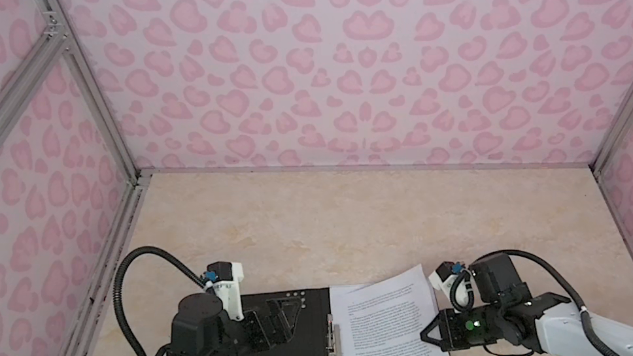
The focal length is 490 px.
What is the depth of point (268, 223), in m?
1.13
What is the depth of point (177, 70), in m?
1.06
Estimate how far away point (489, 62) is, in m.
1.05
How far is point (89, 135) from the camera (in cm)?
109.7
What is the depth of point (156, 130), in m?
1.18
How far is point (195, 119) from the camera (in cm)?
115.4
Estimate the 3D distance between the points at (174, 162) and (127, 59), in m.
0.30
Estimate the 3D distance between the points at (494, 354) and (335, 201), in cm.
54.0
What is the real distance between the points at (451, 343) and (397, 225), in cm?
39.2
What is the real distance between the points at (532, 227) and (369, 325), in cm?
46.1
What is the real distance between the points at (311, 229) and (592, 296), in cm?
60.6
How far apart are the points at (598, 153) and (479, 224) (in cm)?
39.1
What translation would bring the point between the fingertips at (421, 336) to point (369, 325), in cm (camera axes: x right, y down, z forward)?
-9.1, -0.3, 6.7
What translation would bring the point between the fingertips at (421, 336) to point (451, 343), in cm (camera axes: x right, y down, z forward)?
3.0, -1.6, -10.8
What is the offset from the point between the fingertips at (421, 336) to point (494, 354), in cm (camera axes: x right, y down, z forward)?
9.8, 0.1, -11.1
